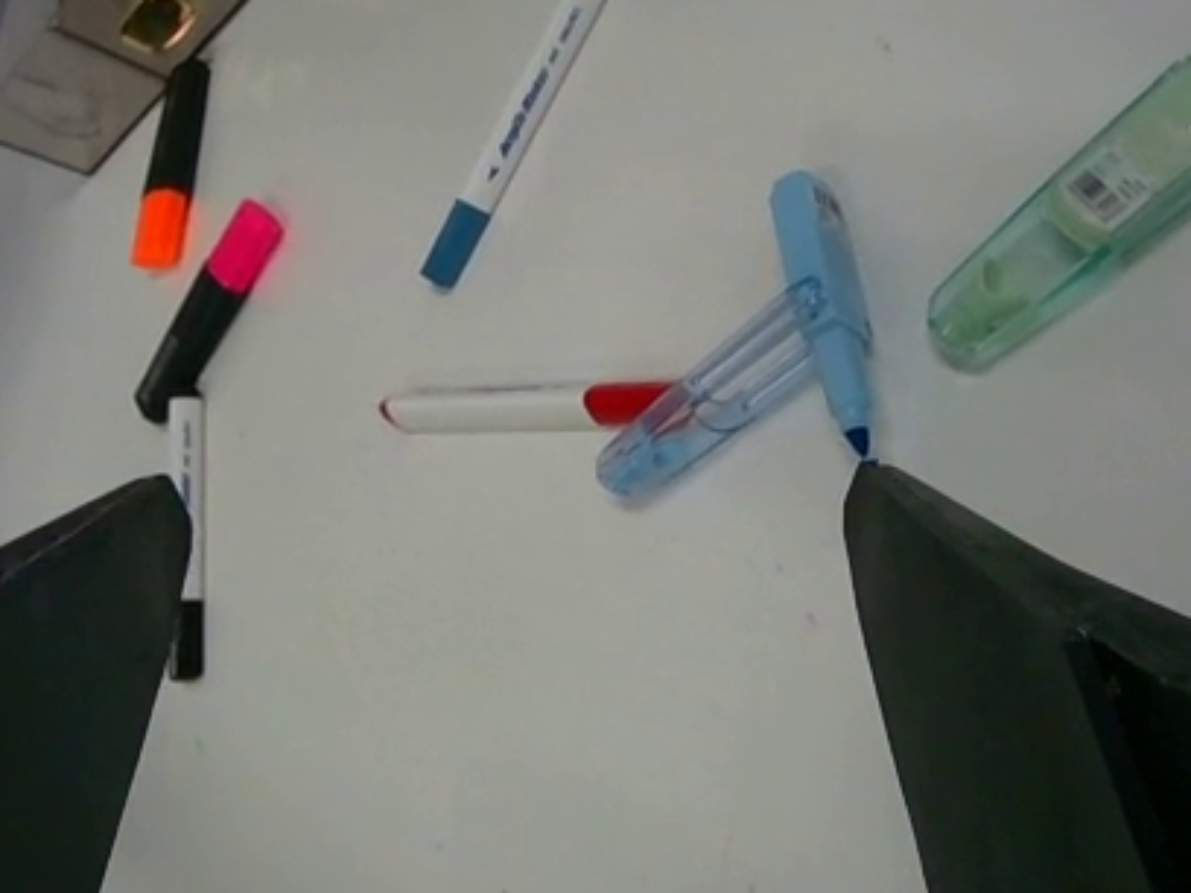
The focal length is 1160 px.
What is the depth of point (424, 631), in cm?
36.9
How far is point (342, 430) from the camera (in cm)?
42.1
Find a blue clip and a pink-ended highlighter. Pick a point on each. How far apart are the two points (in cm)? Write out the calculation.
Blue clip: at (812, 331), depth ≈ 28.3 cm
Pink-ended highlighter: at (252, 234), depth ≈ 47.2 cm
Offset in the image plane ≈ 19.2 cm
Depth offset = 47.2 − 28.3 = 18.9 cm
Straight-line distance = √(offset in the image plane² + depth offset²) = √(19.2² + 18.9²) = 26.9 cm
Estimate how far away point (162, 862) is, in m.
0.428
